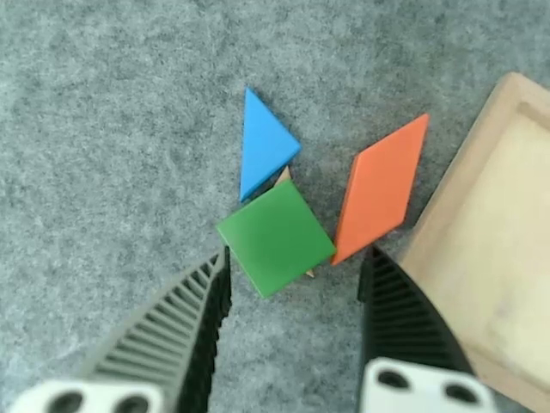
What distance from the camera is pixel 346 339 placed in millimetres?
158

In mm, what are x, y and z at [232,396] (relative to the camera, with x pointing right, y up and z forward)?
(-13, -77, 156)

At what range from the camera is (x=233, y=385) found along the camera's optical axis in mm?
156

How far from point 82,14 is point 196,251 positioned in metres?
0.10

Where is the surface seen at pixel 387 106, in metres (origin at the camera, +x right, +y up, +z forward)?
(0.049, 0.039, 0.156)

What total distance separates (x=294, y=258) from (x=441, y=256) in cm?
6.2

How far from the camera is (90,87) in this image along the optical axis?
0.15 metres

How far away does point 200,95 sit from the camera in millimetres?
152

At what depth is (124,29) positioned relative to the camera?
0.15m

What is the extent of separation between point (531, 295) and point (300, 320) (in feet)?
0.31

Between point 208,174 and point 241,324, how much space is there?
61 mm

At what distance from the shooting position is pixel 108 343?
8.5 centimetres

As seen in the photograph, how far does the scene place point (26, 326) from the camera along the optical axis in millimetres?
152

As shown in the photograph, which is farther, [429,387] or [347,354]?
[347,354]

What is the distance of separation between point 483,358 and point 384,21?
0.459 feet

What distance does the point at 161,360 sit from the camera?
0.08 meters

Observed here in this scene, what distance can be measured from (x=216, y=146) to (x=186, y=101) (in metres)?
0.02

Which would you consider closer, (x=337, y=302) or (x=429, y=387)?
(x=429, y=387)

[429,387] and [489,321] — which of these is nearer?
[429,387]

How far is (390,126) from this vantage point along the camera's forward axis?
0.514 feet

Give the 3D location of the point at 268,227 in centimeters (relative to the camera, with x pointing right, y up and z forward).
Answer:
(0.1, -0.9, 14.0)
